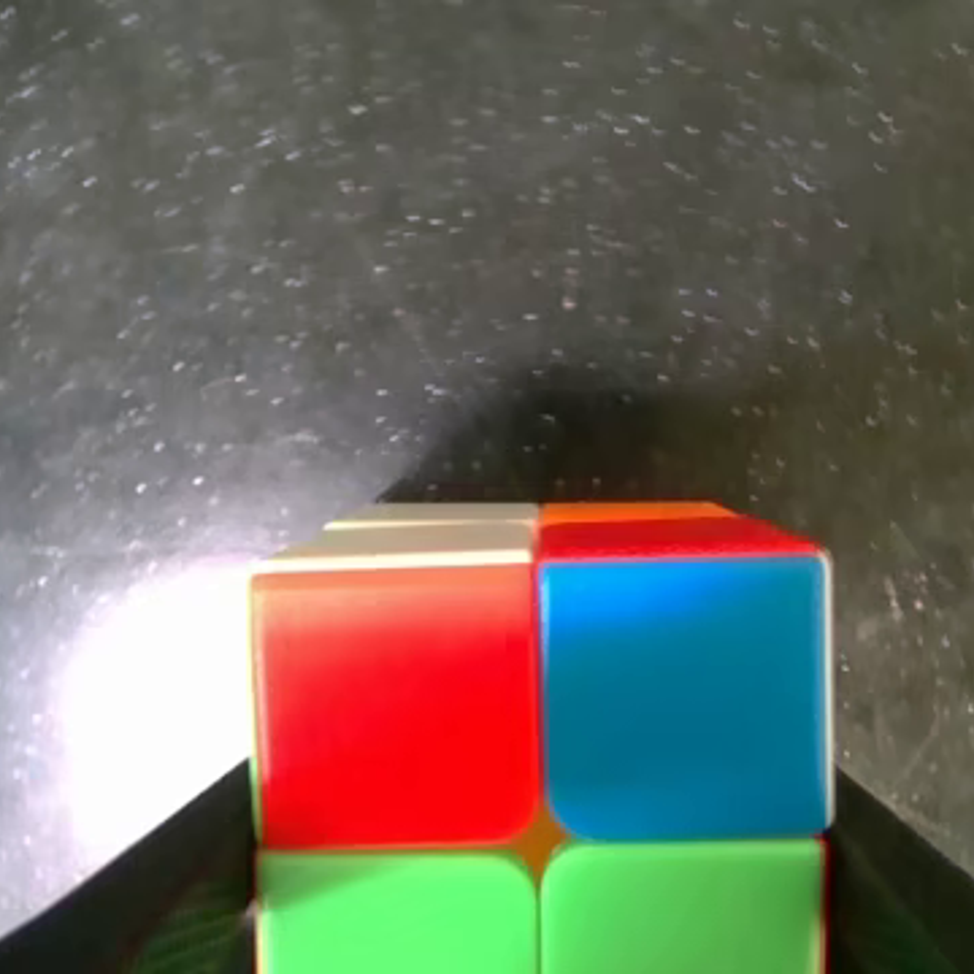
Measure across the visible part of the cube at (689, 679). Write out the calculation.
Actual size ≈ 2.6 cm
Opposite edges: (545, 679), (829, 679)
Apparent size = 829 - 545 = 284 px
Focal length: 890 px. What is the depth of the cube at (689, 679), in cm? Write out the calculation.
Distance from the camera = focal length * actual size / apparent size = 890 * 2.6 / 284 = 8.1 cm
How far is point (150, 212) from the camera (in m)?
0.128
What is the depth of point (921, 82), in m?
0.126
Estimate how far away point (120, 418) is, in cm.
12.9
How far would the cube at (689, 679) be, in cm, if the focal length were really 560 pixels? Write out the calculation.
Distance from the camera = focal length * actual size / apparent size = 560 * 2.6 / 284 = 5.1 cm
